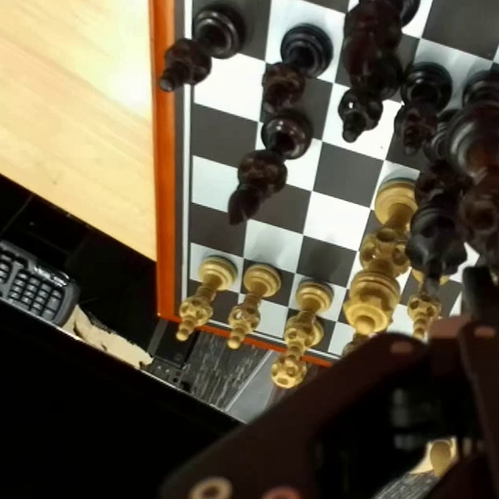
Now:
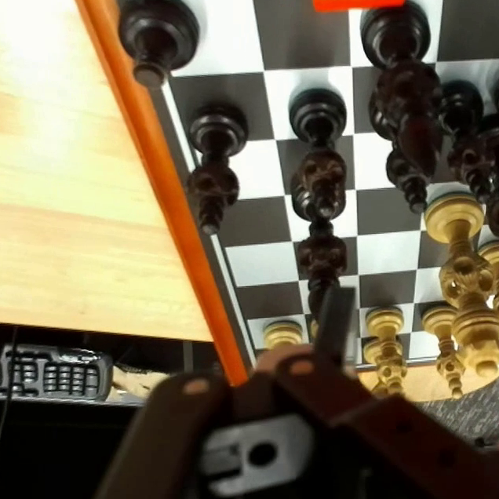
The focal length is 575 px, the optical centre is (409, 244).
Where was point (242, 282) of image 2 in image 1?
[197, 199]
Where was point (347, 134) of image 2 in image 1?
[327, 80]
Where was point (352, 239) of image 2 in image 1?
[306, 193]
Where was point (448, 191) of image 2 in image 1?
[401, 175]
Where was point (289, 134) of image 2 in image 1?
[277, 56]
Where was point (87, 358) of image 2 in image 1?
[58, 280]
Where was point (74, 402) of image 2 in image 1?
[27, 314]
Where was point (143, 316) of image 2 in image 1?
[105, 208]
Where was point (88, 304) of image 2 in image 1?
[62, 175]
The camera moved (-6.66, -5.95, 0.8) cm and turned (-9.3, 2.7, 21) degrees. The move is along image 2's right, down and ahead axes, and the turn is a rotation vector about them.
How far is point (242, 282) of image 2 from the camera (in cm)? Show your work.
Match in image 1: (197, 199)
Lens distortion: small
Without the rotation = (197, 199) rotated by (9.3, -2.7, -21) degrees = (143, 191)
Disparity in x = 143 - 242 = -99 px
Pixels from centre = 143 - 409 = -266 px
Depth = (focal length * move right - pixels from centre * move ahead) / disparity = (575 * (-6.66) - (-266) * 0.8) / (-99) = (-3829.5 - (-212.8)) / (-99) = -3616.7 / (-99) = 36.5 cm
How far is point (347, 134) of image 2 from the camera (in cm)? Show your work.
Match in image 1: (327, 80)
Lens distortion: small
Without the rotation = (327, 80) rotated by (9.3, -2.7, -21) degrees = (219, 22)
Disparity in x = 219 - 347 = -128 px
Pixels from centre = 219 - 409 = -190 px
Depth = (focal length * move right - pixels from centre * move ahead) / disparity = (575 * (-6.66) - (-190) * 0.8) / (-128) = (-3829.5 - (-152)) / (-128) = -3677.5 / (-128) = 28.7 cm
